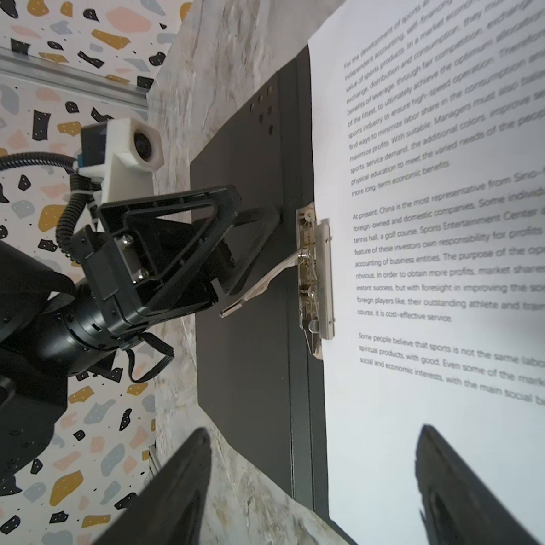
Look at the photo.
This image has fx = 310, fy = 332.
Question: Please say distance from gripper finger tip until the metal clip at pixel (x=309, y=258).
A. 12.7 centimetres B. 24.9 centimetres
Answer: A

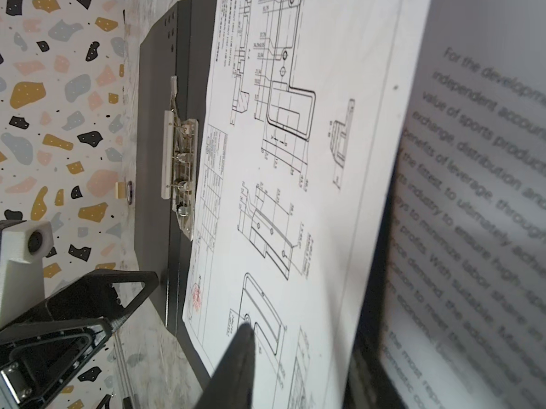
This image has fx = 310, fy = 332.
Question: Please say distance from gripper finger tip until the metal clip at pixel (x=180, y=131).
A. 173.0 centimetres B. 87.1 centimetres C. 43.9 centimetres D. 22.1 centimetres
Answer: D

